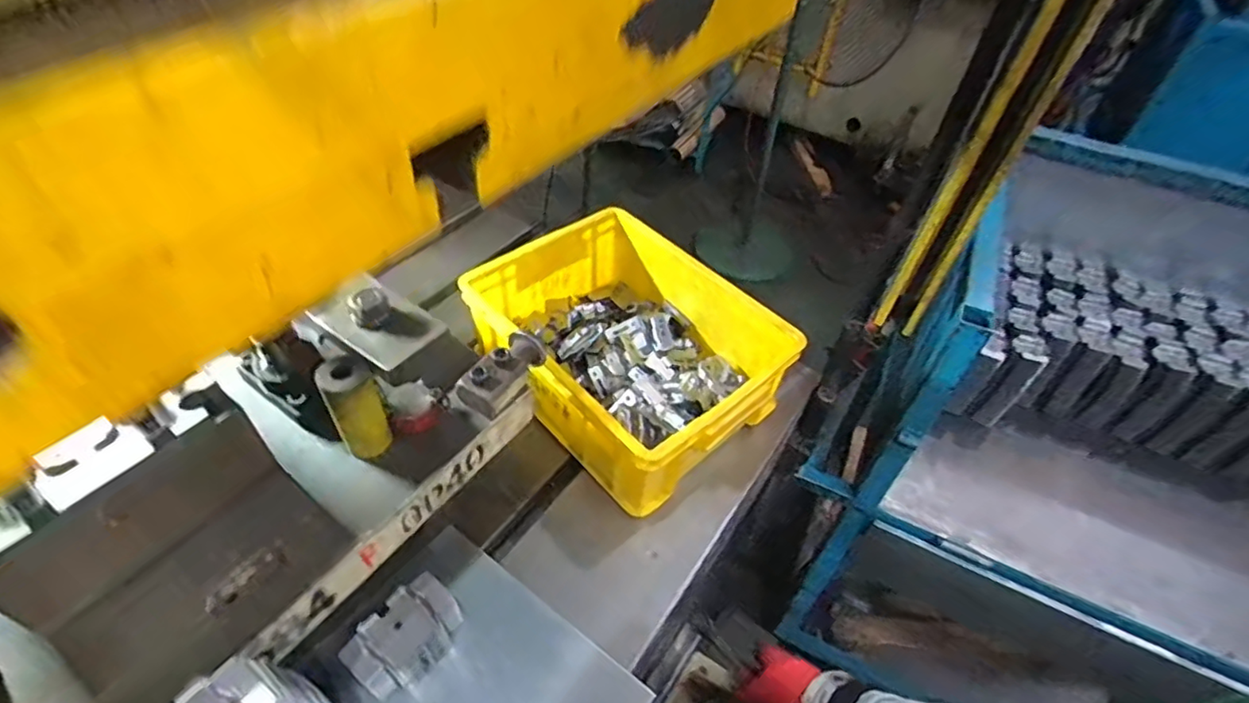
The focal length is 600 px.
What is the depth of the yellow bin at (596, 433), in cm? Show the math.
Edges: (464, 273), (673, 494)
Real size ≈ 37.5 cm
Size in pixels = sqrt((673 - 464)^2 + (494 - 273)^2) = 304 px
Distance from the camera = focal length * real size / size in pixels = 600 * 37.5 / 304 = 74.0 cm
